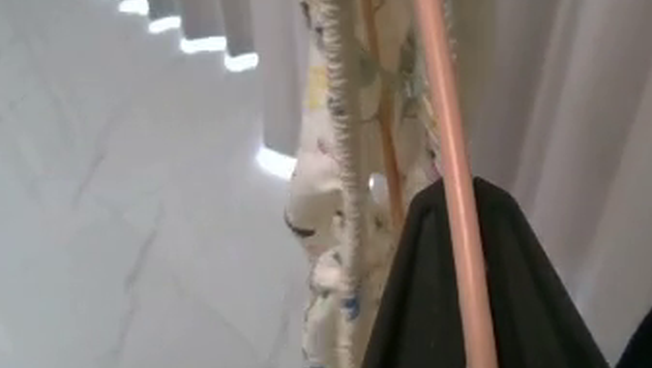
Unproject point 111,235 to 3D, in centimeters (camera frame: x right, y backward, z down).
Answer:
(-51.6, -160.7, 12.8)

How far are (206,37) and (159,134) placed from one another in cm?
44.1

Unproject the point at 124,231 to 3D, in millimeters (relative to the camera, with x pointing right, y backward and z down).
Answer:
(-484, -1608, 118)

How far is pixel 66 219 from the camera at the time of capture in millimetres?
1653

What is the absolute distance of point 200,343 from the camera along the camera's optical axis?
1.375 m

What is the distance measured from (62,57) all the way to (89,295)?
96.2cm

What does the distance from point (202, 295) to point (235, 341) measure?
5.90 inches

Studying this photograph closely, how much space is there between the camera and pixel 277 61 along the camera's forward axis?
1.648 meters

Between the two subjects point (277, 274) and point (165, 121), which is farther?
point (165, 121)

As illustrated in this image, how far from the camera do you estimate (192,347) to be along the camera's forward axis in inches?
53.94

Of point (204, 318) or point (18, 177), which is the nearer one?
point (204, 318)

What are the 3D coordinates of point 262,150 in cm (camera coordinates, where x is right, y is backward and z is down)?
(-16.5, -175.9, -9.1)

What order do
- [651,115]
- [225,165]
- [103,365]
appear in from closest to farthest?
[651,115], [103,365], [225,165]

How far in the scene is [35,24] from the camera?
227.1 cm

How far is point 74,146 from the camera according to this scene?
1.840 m

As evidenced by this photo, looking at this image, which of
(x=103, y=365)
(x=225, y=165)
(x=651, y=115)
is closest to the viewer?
(x=651, y=115)

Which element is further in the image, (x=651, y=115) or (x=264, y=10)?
(x=264, y=10)

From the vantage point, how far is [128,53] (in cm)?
211.4

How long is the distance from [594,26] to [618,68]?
0.261 ft

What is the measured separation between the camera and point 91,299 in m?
1.477

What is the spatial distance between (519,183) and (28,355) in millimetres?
1092

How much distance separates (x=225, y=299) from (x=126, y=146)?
0.610 m

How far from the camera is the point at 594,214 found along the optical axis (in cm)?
115.9
